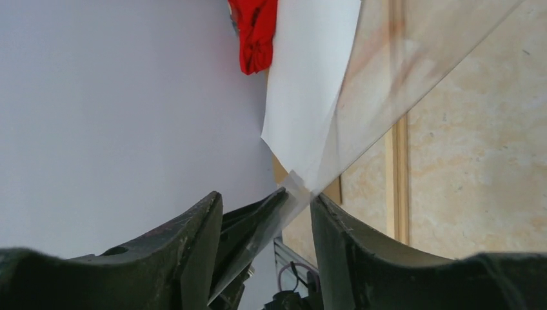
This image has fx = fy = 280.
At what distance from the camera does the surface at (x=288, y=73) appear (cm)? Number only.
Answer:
63.7
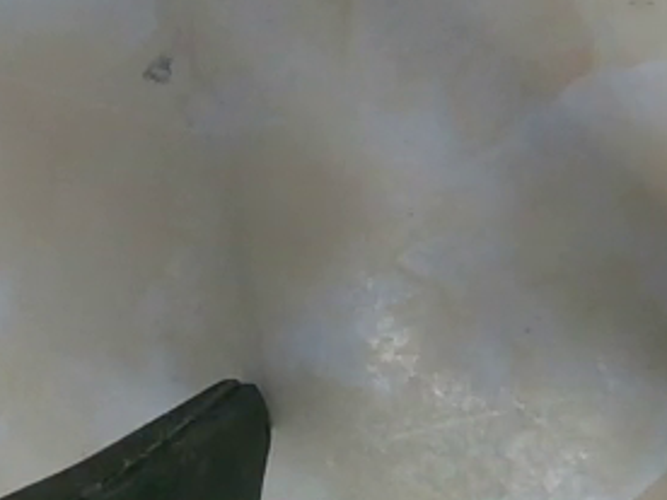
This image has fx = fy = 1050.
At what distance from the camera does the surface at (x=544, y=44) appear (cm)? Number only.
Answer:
13.1
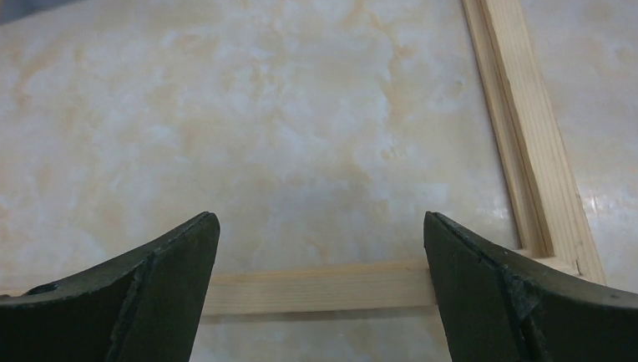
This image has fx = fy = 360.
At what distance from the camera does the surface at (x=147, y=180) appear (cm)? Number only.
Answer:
22.8
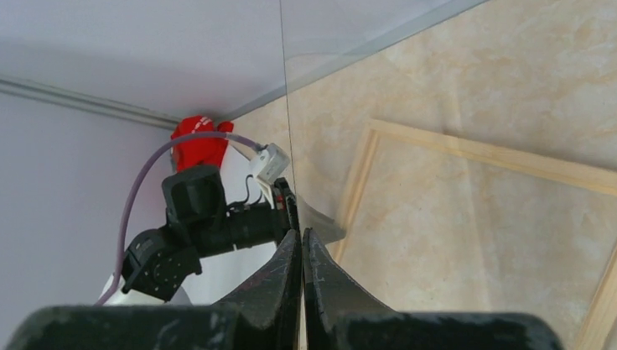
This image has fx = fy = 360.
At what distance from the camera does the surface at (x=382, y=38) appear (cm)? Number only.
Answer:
55.6
